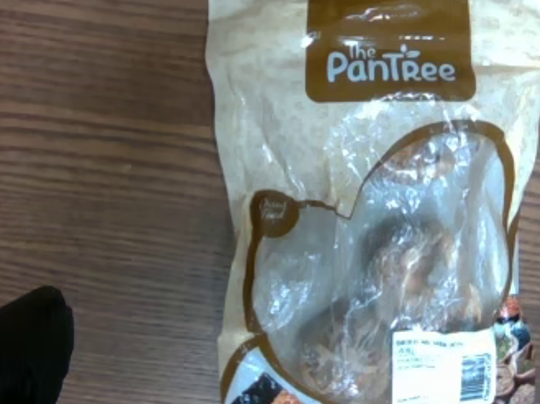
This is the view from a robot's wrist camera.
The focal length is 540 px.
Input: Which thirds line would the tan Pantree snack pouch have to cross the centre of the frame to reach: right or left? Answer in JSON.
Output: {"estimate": "left"}
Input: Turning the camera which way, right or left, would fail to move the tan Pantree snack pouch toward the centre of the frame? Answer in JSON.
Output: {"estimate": "left"}
